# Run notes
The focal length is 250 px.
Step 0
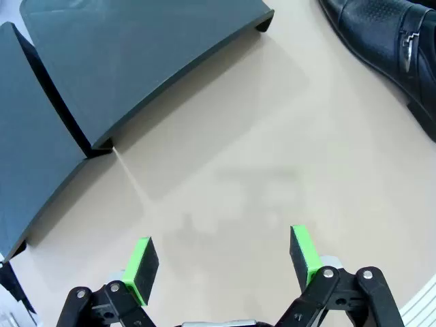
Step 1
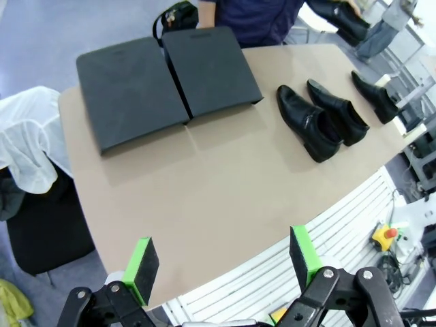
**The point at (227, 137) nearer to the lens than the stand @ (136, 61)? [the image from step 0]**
No.

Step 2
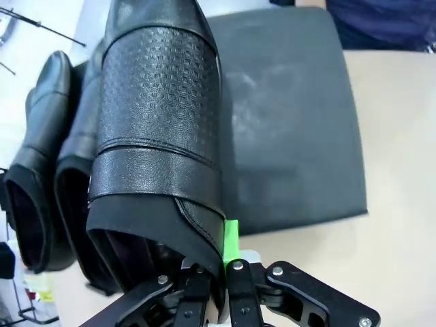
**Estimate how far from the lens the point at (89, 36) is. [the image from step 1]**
Approximately 176.1 centimeters.

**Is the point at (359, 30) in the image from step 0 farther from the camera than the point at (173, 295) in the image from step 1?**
No.

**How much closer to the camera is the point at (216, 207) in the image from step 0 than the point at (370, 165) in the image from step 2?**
6.5 centimeters.

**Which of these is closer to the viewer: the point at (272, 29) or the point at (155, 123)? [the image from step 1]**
The point at (155, 123).

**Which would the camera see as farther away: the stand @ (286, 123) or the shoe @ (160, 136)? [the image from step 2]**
The stand.

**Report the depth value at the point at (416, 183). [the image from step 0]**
Approximately 21.6 centimeters.

